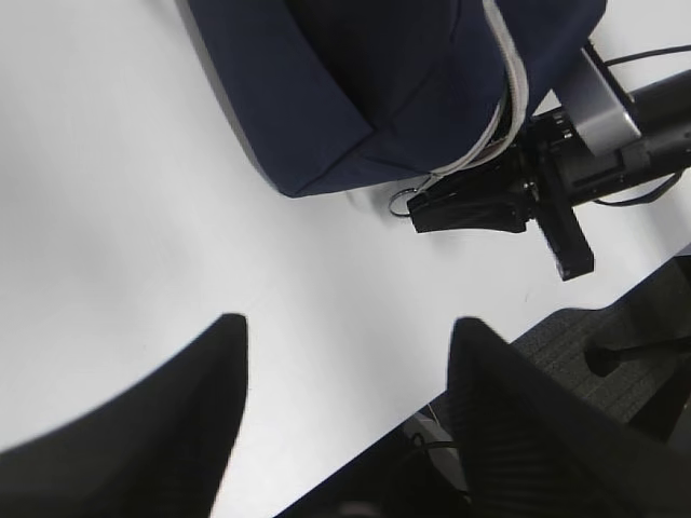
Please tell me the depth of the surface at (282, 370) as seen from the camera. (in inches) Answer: 14.0 inches.
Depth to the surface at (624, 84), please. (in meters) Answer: Somewhere near 0.496 meters.
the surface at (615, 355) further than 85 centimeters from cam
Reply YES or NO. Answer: YES
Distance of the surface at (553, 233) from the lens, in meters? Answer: It's roughly 0.276 meters from the lens.
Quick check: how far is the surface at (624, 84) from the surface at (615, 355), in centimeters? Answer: I get 105.1 centimeters.
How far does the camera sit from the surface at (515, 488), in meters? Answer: Its depth is about 0.083 meters.
